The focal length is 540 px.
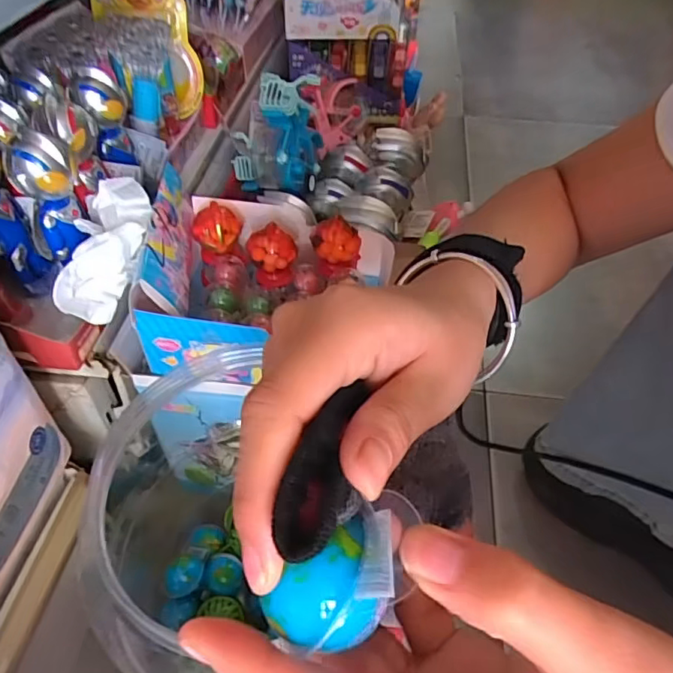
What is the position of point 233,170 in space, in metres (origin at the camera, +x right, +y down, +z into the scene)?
(-0.122, -0.198, 0.641)

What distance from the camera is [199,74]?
637 mm

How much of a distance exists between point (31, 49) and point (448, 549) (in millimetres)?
600

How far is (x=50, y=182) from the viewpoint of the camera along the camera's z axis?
0.39 m

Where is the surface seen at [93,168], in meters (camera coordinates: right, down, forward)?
(-0.208, -0.144, 0.461)

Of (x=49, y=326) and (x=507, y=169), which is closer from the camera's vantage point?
(x=49, y=326)

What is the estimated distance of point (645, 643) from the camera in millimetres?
121

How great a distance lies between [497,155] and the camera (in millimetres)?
1110

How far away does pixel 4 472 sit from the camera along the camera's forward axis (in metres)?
0.35

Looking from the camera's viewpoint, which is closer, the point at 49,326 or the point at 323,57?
the point at 49,326

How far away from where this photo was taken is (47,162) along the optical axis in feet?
1.24

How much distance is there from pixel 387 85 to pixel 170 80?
36.1cm

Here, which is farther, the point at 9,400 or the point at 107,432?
the point at 107,432

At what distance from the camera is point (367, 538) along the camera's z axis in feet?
0.44

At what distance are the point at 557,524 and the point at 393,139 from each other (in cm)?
51.1

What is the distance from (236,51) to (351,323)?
739 millimetres

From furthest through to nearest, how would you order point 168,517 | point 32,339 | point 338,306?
1. point 168,517
2. point 32,339
3. point 338,306

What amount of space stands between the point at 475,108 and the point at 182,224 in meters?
0.99

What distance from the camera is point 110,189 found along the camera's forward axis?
425mm

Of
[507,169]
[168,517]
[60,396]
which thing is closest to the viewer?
[60,396]

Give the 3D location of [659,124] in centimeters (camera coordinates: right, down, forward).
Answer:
(16.6, -10.9, 27.6)

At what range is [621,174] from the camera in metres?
0.30

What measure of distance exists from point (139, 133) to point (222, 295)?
20.9 cm
